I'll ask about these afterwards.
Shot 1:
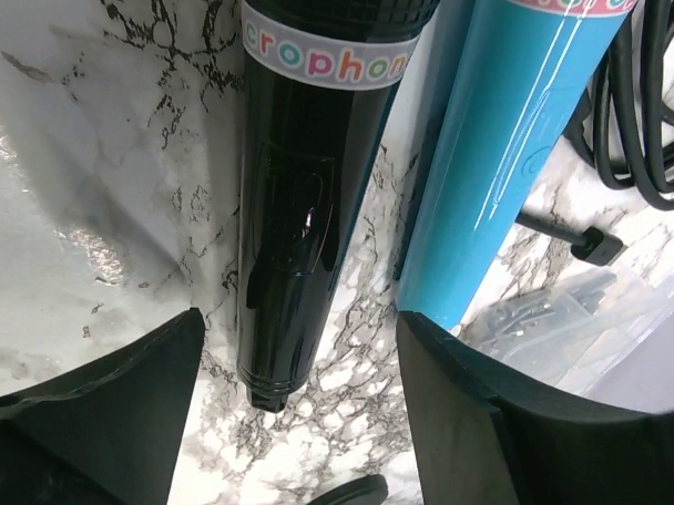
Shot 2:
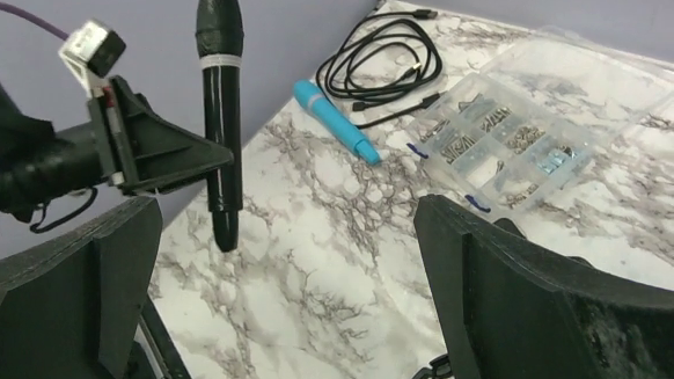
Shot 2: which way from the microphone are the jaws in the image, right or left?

Right

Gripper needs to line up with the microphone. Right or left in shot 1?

Right

